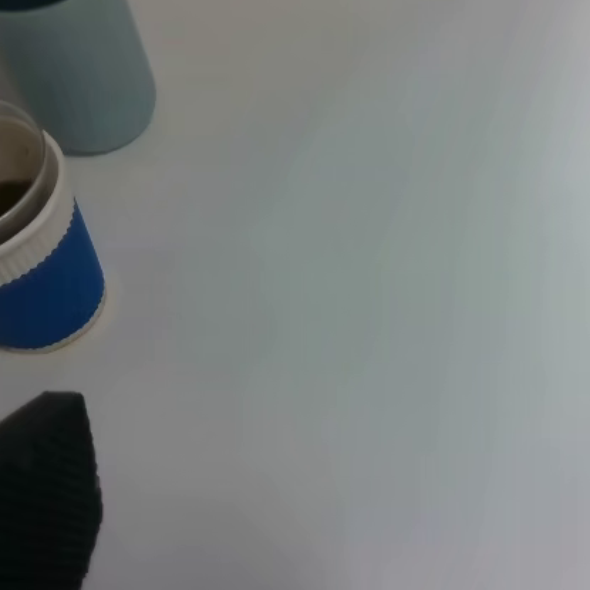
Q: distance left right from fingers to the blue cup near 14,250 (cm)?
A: For the fingers to line up with the blue cup near 14,250, the hand should shift 15.0 cm to the left.
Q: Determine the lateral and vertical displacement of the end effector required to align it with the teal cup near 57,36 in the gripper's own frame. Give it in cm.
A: The sideways and vertical offset from the gripper's axis to the teal cup near 57,36 is 16.1 cm to the left and 1.6 cm up.
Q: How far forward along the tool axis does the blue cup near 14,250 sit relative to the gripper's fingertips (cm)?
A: Measured along the approach axis, the fingertips are short of the blue cup near 14,250 by 19.9 cm.
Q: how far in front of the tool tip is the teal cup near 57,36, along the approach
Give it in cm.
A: The fingertips would draw even with the teal cup near 57,36 after a forward move of 29.7 cm.
